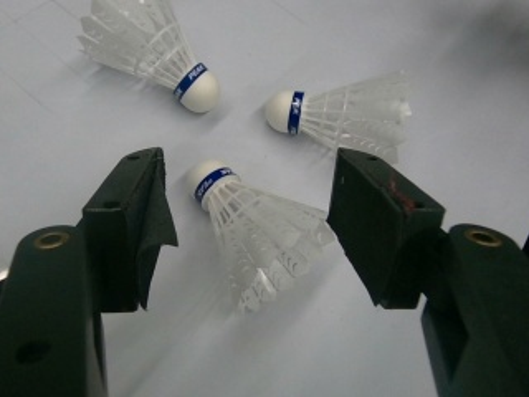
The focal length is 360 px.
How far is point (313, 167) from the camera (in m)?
0.223
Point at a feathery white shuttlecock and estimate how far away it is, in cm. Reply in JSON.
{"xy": [273, 232], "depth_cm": 14.8}
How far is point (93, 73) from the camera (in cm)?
22.4
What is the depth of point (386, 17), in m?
0.287
